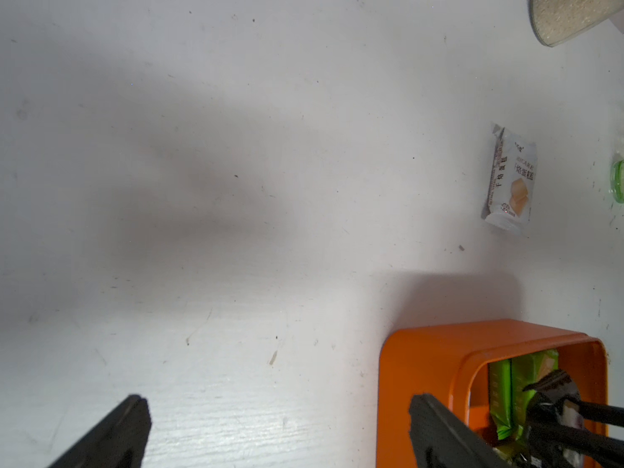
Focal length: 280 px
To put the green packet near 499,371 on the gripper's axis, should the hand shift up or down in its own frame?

Go down.

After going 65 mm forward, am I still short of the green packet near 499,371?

Yep.

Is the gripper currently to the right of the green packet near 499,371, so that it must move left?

Nope.

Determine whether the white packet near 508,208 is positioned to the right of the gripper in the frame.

Yep.

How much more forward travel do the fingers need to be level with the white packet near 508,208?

Around 6.8 in forward.

